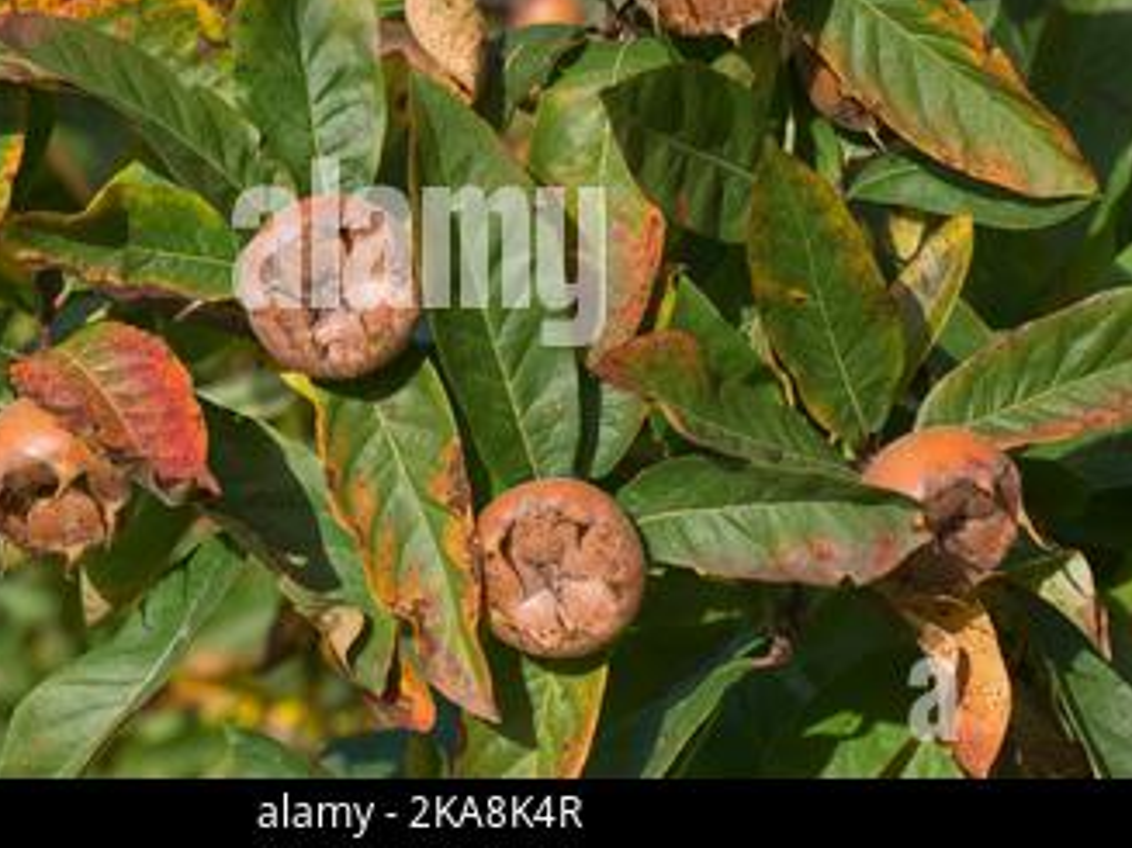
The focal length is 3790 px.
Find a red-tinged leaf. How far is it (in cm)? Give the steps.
Position in the image: (413, 520)
Edges: (372, 385), (475, 714)
Size in the image = √((475 − 372)² + (714 − 385)²) = 345 px
Actual size ≈ 7.6 cm
Distance = focal length × actual size / size in the image = 3790 × 7.6 / 345 = 83.5 cm
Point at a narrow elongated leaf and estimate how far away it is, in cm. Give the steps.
Position in the image: (479, 309)
Edges: (441, 88), (534, 475)
Size in the image = √((534 − 441)² + (475 − 88)²) = 398 px
Actual size ≈ 8.8 cm
Distance = focal length × actual size / size in the image = 3790 × 8.8 / 398 = 83.8 cm
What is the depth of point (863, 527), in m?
0.81
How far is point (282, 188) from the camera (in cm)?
85.2
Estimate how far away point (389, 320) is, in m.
0.82
